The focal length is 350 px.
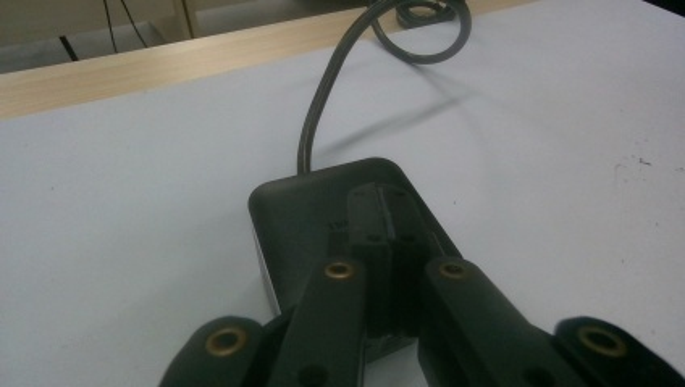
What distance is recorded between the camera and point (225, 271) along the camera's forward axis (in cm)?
16.4

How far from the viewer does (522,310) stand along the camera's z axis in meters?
0.165

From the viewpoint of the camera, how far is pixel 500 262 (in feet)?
0.593

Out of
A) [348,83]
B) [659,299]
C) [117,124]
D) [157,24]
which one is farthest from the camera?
[157,24]

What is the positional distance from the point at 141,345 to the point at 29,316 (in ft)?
0.163

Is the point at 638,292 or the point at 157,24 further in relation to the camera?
the point at 157,24

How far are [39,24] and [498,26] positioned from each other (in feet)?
4.128

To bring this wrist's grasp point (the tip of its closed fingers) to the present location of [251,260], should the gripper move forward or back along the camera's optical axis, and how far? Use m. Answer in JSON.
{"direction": "forward", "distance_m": 0.056}

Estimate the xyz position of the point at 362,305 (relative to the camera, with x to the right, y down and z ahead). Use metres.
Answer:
(0.004, 0.020, 0.063)

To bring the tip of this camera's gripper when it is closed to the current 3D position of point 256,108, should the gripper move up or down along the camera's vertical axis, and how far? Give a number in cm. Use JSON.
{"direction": "up", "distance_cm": 6.6}

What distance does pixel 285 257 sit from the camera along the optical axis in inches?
3.56

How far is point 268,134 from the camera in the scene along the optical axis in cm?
22.6

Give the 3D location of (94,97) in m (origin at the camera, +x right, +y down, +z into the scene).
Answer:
(-0.191, -0.074, 0.267)

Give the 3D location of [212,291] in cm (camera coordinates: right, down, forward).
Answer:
(-5.9, 4.4, 15.8)

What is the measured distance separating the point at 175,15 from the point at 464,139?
1.302 metres

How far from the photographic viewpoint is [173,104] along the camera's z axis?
23.8 cm

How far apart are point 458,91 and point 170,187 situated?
221 mm

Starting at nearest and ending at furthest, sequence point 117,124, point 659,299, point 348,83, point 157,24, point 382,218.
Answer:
point 382,218, point 659,299, point 117,124, point 348,83, point 157,24

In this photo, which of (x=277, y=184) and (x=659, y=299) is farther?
(x=659, y=299)

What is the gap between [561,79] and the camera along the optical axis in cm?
30.6

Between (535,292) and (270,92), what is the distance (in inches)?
8.22

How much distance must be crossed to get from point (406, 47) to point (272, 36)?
13.6 centimetres

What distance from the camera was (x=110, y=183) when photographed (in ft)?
0.629

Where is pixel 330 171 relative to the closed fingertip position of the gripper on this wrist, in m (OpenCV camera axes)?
(-0.014, -0.016, 0.018)

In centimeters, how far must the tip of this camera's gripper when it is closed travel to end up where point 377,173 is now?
1.5

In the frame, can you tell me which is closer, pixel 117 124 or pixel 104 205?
pixel 104 205

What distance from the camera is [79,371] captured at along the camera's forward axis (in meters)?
0.133
